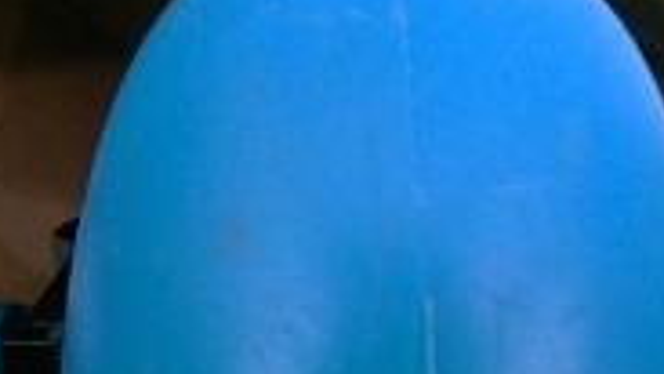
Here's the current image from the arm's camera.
Pixel (x=575, y=332) has a depth from the camera of 65 mm.
The distance from pixel (x=125, y=361) to pixel (x=23, y=81) is 124 mm.
Between pixel (x=469, y=288) and pixel (x=23, y=81), the one more in the foreground is pixel (x=469, y=288).
Of pixel (x=125, y=361) and pixel (x=70, y=157), the more remote from the camera is pixel (x=70, y=157).
